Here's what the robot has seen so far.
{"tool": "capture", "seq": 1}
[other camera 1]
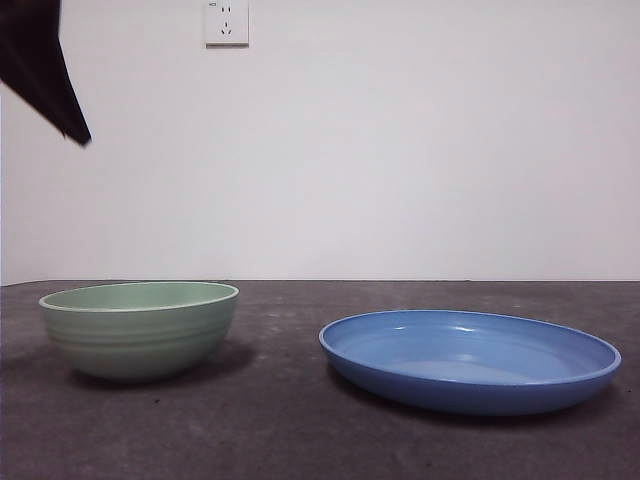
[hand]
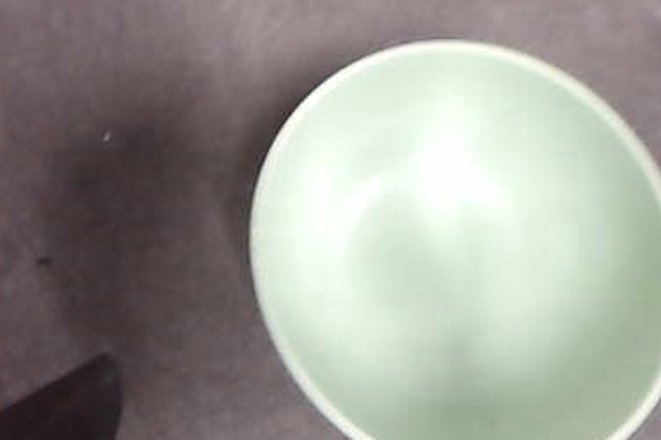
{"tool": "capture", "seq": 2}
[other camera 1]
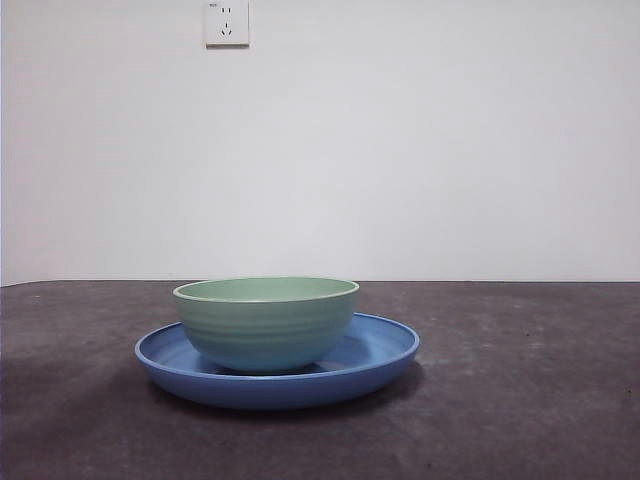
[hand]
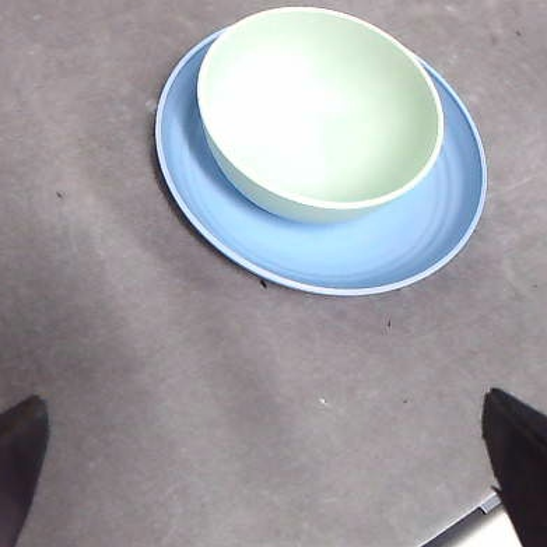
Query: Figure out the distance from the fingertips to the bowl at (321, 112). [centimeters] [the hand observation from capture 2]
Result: 31.0
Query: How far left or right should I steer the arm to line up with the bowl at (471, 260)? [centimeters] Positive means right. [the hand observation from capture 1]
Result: 1.7
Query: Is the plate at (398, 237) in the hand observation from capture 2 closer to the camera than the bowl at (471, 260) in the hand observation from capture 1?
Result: no
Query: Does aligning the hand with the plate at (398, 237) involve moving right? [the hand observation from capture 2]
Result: yes
